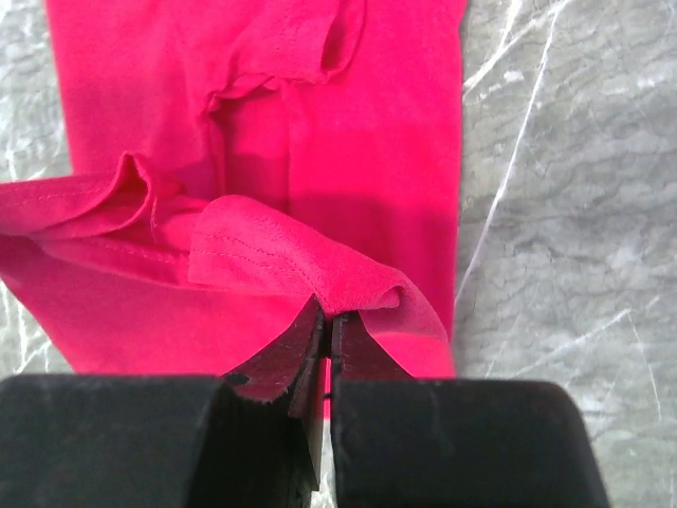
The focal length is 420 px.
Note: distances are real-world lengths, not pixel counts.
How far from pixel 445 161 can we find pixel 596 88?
0.076m

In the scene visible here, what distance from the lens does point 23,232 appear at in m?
0.178

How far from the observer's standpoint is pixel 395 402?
3.2cm

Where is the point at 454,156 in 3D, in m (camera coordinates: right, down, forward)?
(0.054, -0.048, 0.208)

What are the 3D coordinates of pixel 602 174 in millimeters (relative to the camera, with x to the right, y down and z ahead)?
(125, -38, 202)

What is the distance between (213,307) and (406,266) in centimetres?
10.1

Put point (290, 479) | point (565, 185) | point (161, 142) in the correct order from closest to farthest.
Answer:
point (290, 479), point (565, 185), point (161, 142)

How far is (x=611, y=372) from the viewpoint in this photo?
0.225 metres

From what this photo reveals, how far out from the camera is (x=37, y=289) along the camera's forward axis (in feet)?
0.676

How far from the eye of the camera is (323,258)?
0.139 meters

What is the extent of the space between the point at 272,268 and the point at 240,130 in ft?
0.339

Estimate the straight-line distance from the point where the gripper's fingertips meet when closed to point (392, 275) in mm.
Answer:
24

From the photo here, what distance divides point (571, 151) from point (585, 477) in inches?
8.15

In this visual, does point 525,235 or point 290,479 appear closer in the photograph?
point 290,479

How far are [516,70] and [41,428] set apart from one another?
0.726ft

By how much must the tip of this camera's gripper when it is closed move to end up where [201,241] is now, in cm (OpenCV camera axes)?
(-5.4, -2.3, 2.0)

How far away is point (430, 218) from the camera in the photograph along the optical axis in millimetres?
216

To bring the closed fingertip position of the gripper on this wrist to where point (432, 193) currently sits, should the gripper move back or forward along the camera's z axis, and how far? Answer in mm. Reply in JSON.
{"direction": "forward", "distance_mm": 64}

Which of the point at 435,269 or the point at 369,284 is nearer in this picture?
the point at 369,284

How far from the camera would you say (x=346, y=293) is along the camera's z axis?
0.132 metres

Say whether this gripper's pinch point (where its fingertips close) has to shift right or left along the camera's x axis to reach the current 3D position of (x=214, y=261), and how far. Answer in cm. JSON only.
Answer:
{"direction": "left", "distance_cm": 4.8}

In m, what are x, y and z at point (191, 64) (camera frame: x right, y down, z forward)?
(-0.078, -0.094, 0.208)

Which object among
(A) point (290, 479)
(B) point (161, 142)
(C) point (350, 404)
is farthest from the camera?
(B) point (161, 142)

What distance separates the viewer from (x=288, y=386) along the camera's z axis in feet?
0.227

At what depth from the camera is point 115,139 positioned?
0.239 m

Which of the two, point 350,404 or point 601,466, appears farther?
point 601,466

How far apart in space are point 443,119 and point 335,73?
0.057 meters
